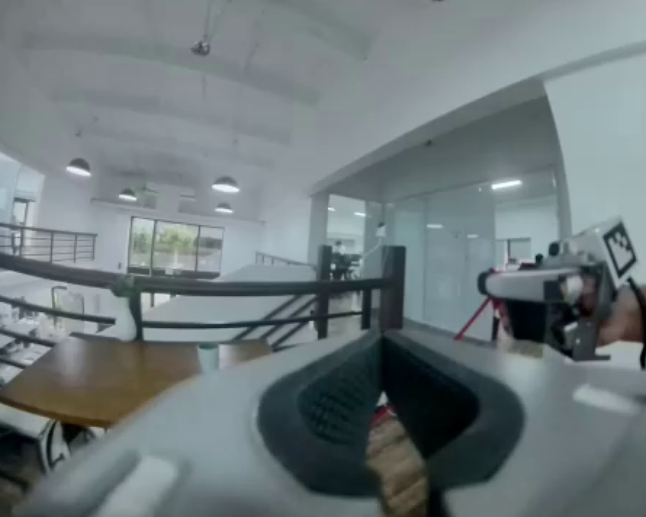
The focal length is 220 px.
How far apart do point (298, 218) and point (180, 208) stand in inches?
204.16

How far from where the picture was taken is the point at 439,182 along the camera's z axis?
3.45m

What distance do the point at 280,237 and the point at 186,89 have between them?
12.903 feet

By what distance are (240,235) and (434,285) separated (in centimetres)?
725.4

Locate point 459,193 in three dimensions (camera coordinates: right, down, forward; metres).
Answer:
(2.344, -1.088, 3.193)

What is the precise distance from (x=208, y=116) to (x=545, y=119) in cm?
620.1

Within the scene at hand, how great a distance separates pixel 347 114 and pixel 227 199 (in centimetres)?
668.3

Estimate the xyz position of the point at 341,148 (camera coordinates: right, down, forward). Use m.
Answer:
(0.200, -1.357, 2.499)

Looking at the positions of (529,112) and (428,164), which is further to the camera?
(428,164)

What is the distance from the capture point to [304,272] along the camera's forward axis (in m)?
3.26

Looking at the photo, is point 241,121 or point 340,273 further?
point 340,273

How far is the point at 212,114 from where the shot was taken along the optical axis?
12.899 feet

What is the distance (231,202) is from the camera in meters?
7.96

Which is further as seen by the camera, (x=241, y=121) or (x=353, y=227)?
(x=353, y=227)

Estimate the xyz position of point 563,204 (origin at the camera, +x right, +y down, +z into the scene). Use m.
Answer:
(2.974, -0.577, 1.665)

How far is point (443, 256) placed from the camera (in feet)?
11.64

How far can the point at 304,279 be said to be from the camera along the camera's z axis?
326.2cm

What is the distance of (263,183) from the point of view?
287.09 inches

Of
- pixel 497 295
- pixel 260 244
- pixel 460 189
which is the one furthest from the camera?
pixel 260 244

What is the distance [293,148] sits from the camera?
175.15 inches

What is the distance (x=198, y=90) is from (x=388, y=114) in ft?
12.20

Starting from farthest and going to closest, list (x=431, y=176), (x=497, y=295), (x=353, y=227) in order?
(x=353, y=227), (x=431, y=176), (x=497, y=295)

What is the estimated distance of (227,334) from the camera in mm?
2688
